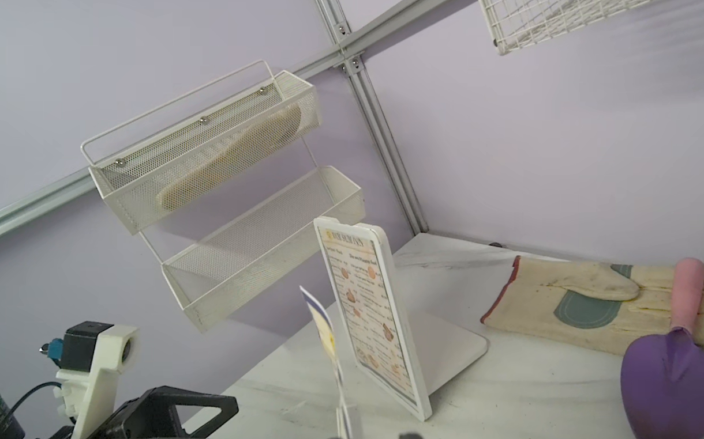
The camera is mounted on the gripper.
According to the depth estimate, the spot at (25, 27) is 22.7 in from the camera.
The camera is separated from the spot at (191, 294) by 26.1 in.
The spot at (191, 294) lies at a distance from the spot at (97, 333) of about 13.8 in.
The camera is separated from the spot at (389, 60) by 28.3 in.
